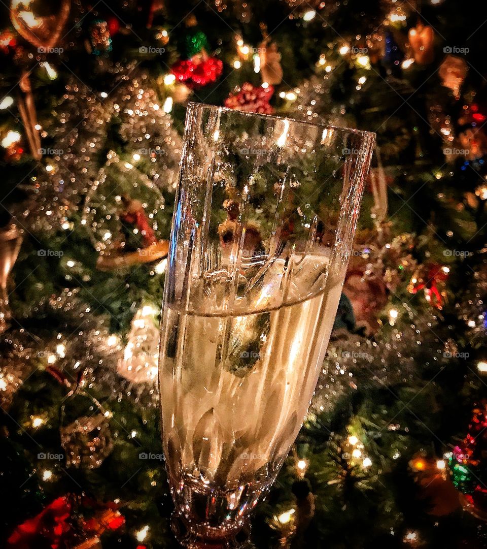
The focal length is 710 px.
the blurred ornament at (124, 216) width (cm): 7.3
the red ornament at (197, 70) maximum length (cm): 3.1
